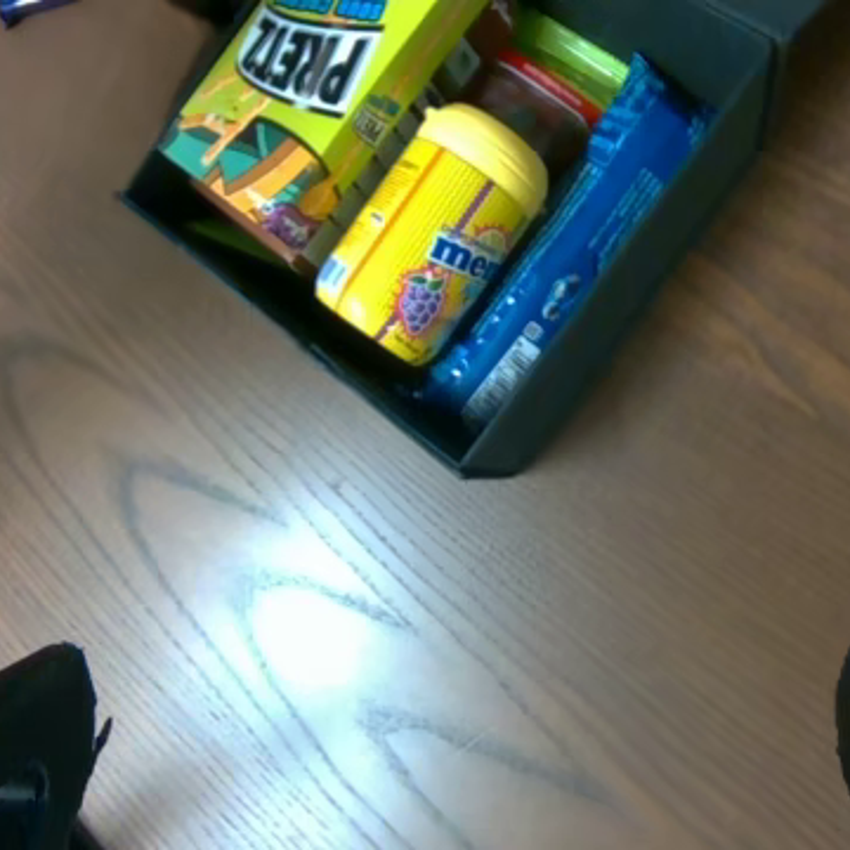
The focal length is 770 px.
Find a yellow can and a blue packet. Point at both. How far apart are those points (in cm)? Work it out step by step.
Yellow can: pixel (442, 223), depth ≈ 28.1 cm
Blue packet: pixel (652, 128), depth ≈ 30.1 cm
Offset in the image plane ≈ 9.3 cm
Depth offset = 30.1 - 28.1 = 2.0 cm
Straight-line distance = sqrt(offset in the image plane^2 + depth offset^2) = sqrt(9.3^2 + 2.0^2) = 9.5 cm
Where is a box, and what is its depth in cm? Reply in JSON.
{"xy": [714, 43], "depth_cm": 27.4}
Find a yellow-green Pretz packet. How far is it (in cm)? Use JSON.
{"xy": [327, 67], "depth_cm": 29.4}
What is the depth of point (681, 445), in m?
0.325
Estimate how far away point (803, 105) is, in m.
0.321
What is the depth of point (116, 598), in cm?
40.6
